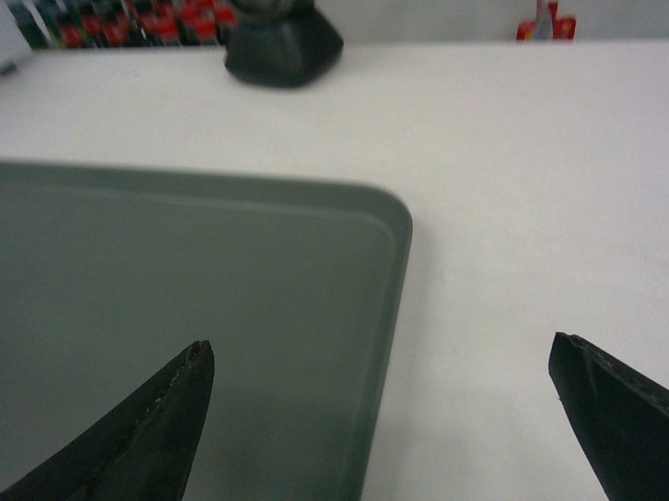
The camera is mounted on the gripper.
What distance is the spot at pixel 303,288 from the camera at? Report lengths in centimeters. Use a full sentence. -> The spot at pixel 303,288 sits 20.6 cm from the camera.
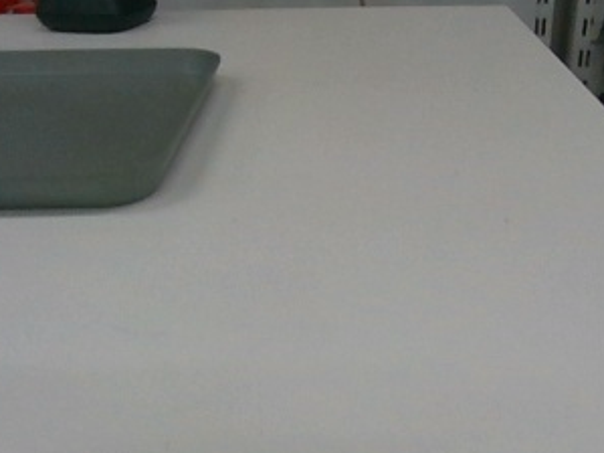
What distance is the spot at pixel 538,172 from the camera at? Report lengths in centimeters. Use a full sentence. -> The spot at pixel 538,172 sits 43.7 cm from the camera.
